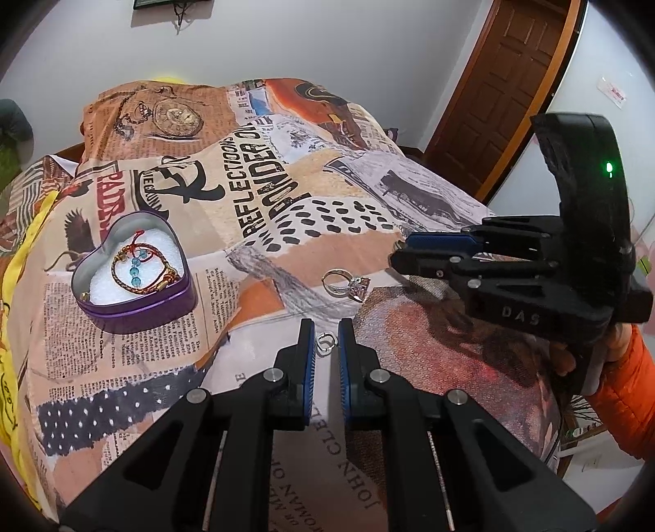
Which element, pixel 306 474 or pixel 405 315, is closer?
pixel 306 474

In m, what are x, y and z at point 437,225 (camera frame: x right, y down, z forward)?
(0.130, -0.047, 0.280)

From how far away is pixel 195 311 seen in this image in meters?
0.17

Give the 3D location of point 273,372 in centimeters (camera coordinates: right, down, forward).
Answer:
(-1.9, 3.7, 7.9)

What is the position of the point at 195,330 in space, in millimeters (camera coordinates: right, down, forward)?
(-93, 46, 154)

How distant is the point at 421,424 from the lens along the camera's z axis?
0.180 ft

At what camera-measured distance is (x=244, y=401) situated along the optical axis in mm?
64

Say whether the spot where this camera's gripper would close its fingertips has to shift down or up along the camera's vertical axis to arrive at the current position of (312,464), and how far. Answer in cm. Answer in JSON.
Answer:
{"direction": "down", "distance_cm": 4.9}

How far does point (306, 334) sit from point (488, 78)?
2.20 meters

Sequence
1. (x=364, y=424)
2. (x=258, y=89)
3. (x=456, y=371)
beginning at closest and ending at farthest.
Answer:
1. (x=364, y=424)
2. (x=456, y=371)
3. (x=258, y=89)

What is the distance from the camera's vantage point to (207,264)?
194 mm

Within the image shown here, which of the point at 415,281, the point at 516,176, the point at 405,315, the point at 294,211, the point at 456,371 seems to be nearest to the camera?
the point at 456,371

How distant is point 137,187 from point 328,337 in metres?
0.26

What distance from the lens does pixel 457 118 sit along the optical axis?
1.61 meters

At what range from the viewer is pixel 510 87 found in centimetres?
109.3

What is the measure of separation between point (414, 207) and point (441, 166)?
6.472ft

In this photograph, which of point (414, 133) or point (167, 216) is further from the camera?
point (414, 133)

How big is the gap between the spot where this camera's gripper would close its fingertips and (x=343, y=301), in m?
0.03

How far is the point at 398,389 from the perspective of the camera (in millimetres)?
70

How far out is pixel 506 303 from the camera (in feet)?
0.30

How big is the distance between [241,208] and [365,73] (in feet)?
5.33

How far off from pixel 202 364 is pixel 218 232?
0.409 ft

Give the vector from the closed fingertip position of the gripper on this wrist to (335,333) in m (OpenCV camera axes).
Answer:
(0.004, 0.005, 0.010)

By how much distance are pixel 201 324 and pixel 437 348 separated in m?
0.16

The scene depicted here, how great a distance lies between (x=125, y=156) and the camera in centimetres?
31.8

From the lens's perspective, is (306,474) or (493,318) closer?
(306,474)

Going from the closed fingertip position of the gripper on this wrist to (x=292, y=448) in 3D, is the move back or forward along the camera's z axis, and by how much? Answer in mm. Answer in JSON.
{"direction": "back", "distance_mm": 44}
